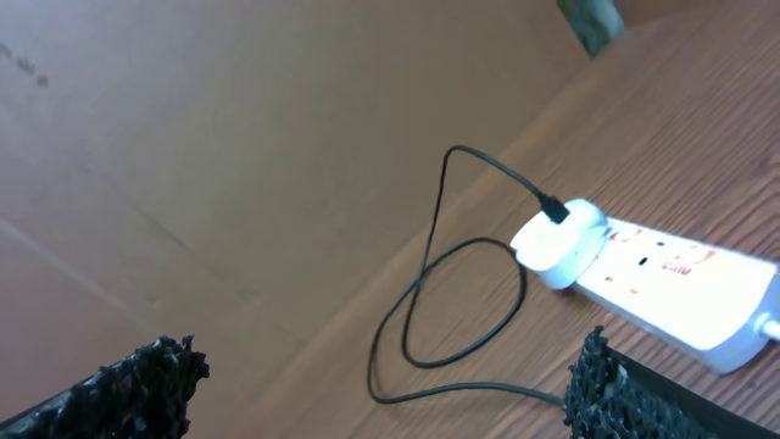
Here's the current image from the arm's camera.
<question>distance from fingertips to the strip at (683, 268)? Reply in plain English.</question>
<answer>Around 23.5 cm to the strip at (683, 268).</answer>
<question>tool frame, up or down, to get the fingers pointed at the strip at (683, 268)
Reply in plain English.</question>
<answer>Move down.</answer>
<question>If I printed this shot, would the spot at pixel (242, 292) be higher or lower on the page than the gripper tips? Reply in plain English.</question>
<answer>In the shot, the spot at pixel (242, 292) appears higher than the gripper tips.</answer>
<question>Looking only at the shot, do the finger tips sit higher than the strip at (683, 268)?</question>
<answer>No.</answer>
